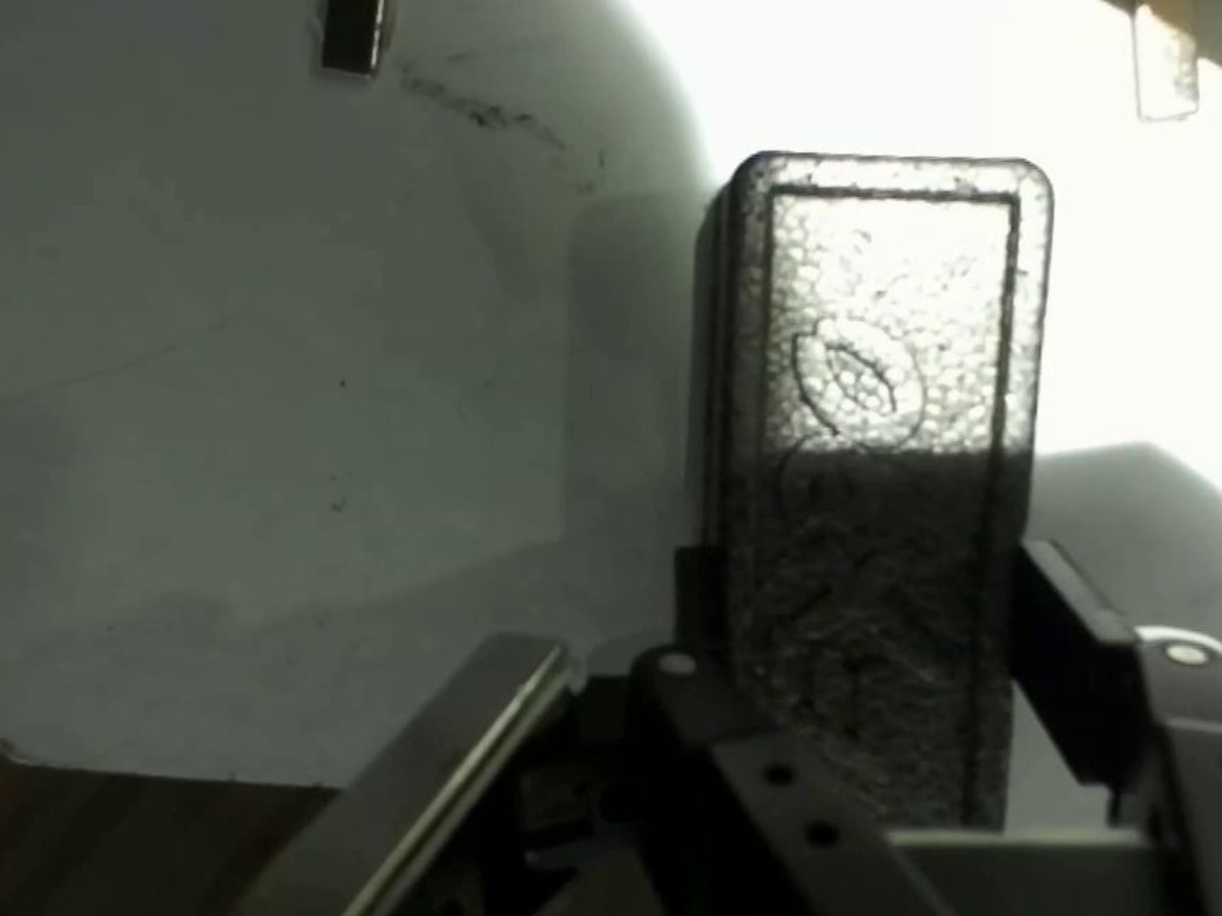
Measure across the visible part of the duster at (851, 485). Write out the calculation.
Real size ≈ 5.1 cm
Edge pixels: (706, 474), (1026, 499)
Size in the image = √((1026 - 706)² + (499 - 474)²) = 321 px
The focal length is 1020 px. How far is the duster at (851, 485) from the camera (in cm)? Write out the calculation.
Distance = focal length · real size / size in the image = 1020 · 5.1 / 321 = 16.2 cm
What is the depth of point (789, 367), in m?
0.16
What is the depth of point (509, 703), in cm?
11.3
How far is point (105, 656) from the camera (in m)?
0.20
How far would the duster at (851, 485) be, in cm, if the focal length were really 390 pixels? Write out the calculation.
Distance = focal length · real size / size in the image = 390 · 5.1 / 321 = 6.2 cm
